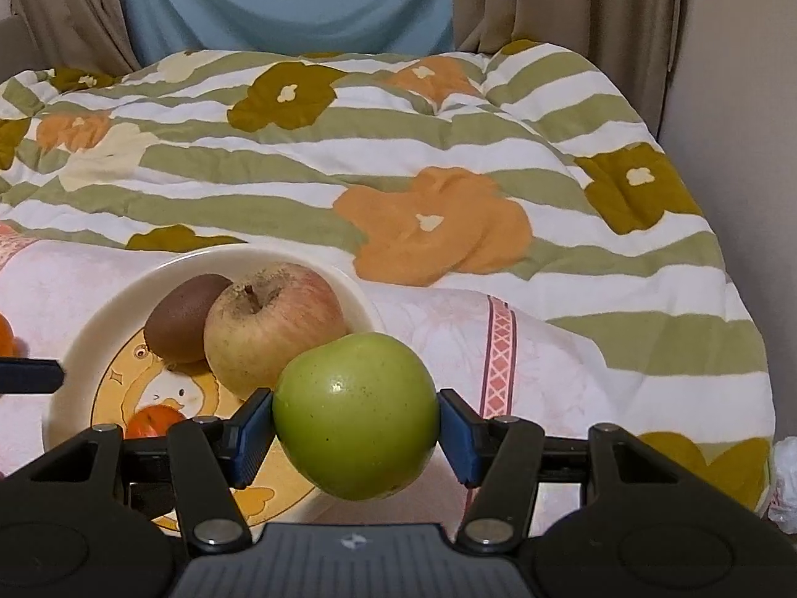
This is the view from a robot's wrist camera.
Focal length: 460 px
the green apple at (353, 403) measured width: 4.6 centimetres
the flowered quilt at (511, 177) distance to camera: 65.4 centimetres
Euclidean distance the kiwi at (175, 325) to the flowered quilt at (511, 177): 56.1 centimetres
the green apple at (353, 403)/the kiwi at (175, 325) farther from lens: the kiwi
